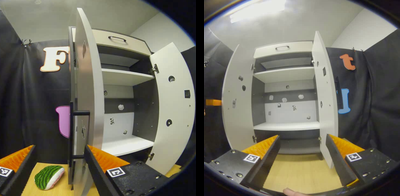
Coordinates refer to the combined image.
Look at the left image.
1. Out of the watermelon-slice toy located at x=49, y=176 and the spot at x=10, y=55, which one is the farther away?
the spot at x=10, y=55
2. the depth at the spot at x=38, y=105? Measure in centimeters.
68.3 centimeters
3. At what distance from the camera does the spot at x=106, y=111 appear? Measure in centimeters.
72.0 centimeters
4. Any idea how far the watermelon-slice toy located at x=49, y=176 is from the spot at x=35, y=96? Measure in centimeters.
68.1 centimeters
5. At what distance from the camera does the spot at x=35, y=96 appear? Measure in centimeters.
67.9 centimeters
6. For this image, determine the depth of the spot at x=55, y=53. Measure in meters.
0.764 meters
